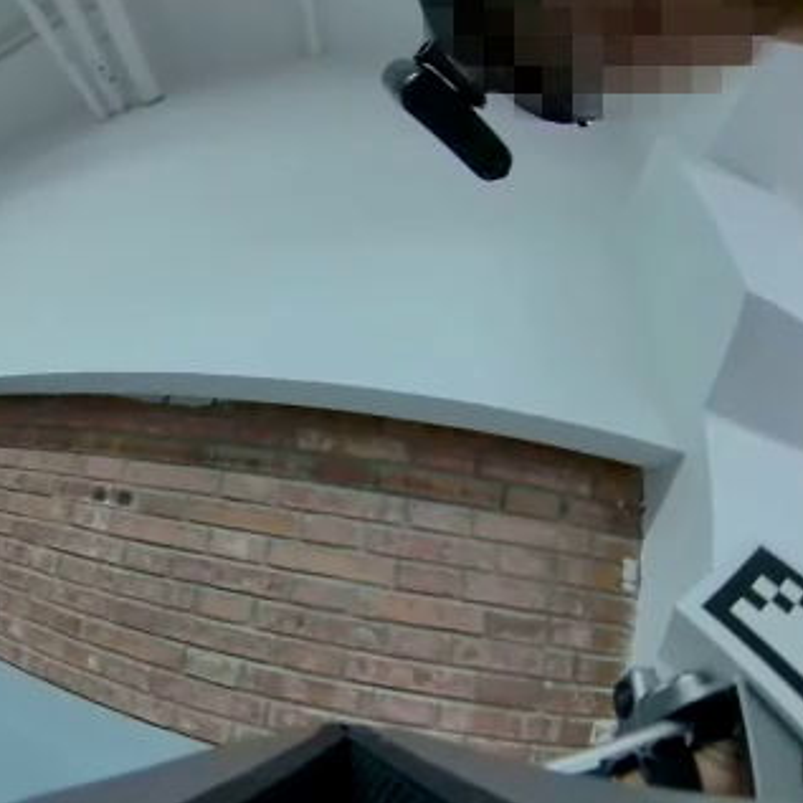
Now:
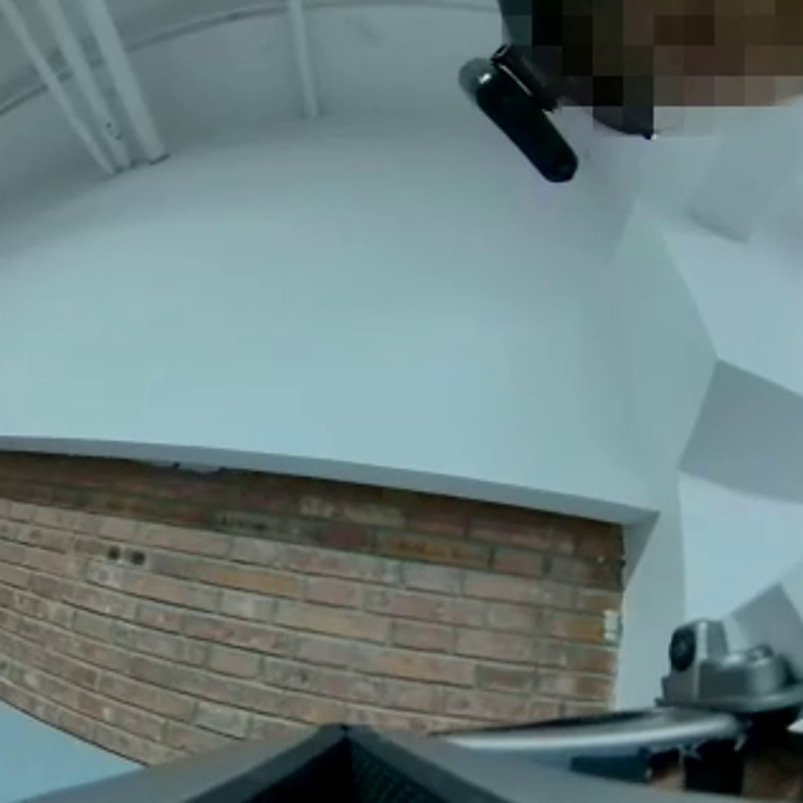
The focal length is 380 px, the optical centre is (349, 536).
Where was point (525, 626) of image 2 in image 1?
[539, 572]
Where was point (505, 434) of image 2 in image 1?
[521, 361]
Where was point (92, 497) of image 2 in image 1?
[79, 438]
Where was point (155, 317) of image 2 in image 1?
[146, 248]
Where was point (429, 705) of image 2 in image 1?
[434, 654]
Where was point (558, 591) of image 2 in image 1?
[574, 535]
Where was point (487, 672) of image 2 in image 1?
[497, 620]
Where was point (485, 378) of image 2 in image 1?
[499, 304]
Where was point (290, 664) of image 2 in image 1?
[284, 608]
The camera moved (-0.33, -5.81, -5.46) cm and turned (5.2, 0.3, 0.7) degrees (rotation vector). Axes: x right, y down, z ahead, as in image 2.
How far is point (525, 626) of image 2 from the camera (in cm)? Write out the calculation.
Same point in image 1: (539, 572)
Lens distortion: too large to triangulate
Estimated depth ≈ 70.6 cm
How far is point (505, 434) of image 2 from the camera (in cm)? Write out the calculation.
Same point in image 1: (521, 361)
Lens distortion: too large to triangulate
Estimated depth ≈ 66.1 cm
